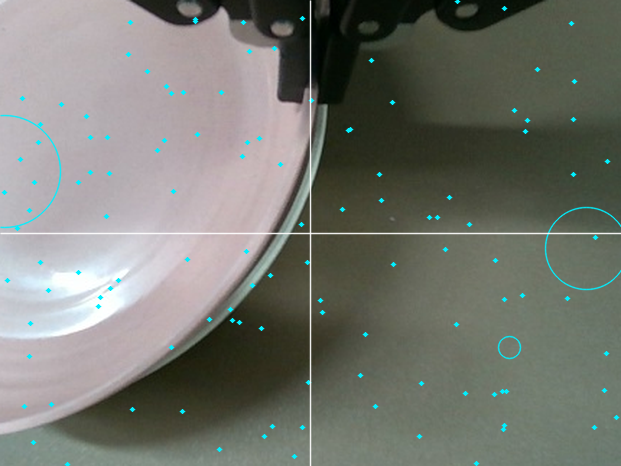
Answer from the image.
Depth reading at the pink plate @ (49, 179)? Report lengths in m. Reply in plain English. Relative to the camera, the pink plate @ (49, 179) sits at a depth of 0.195 metres.
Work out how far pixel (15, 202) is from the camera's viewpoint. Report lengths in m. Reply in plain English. The estimated depth of pixel (15, 202) from the camera is 0.194 metres.
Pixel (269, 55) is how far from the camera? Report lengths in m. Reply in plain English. Looking through the camera, pixel (269, 55) is about 0.183 metres away.
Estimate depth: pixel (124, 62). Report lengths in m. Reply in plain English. From the lens, pixel (124, 62) is about 0.204 metres away.
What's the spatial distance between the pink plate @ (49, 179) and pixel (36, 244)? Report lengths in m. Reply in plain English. Taking depth into account, the pink plate @ (49, 179) and pixel (36, 244) are 0.025 metres apart.
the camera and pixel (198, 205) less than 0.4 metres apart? yes
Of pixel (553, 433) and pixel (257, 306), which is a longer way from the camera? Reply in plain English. Seen from the camera, of pixel (553, 433) and pixel (257, 306) the further one is pixel (257, 306).
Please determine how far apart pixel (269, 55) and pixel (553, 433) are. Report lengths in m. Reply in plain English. The straight-line distance between pixel (269, 55) and pixel (553, 433) is 0.140 metres.
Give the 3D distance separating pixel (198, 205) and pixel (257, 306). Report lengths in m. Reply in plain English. In the real scene, pixel (198, 205) and pixel (257, 306) are separated by 0.038 metres, point to point.
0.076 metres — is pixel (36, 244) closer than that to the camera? no
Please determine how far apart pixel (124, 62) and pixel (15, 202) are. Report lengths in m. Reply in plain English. In the real scene, pixel (124, 62) and pixel (15, 202) are separated by 0.064 metres, point to point.
